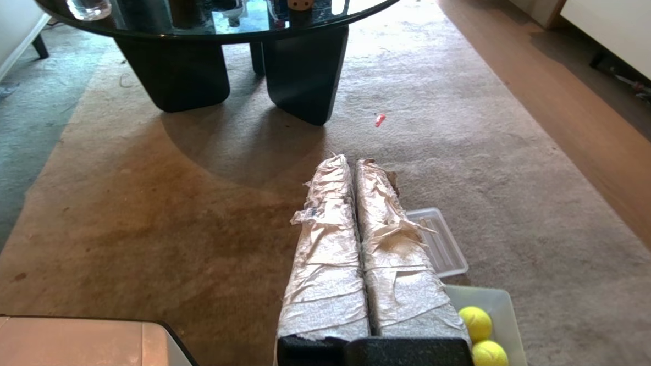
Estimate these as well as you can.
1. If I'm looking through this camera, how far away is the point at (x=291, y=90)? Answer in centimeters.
110.6
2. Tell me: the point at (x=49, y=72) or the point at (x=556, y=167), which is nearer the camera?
point at (x=556, y=167)
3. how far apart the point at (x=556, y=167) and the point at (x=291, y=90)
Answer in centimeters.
83.1
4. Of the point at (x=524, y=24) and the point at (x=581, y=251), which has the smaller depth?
point at (x=581, y=251)
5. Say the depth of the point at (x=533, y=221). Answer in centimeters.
91.3
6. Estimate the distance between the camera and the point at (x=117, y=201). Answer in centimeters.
92.1
